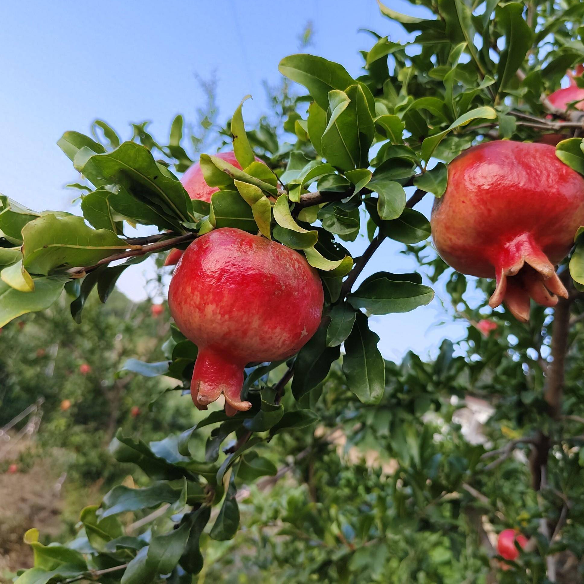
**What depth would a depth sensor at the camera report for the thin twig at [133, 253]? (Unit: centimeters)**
I'd say 35.4 cm.

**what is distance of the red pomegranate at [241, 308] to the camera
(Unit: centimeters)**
32.8 cm, roughly.

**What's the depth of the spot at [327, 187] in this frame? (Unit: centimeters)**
Depth: 38.2 cm.

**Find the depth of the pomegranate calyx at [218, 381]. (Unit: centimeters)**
About 35.2 cm from the camera.

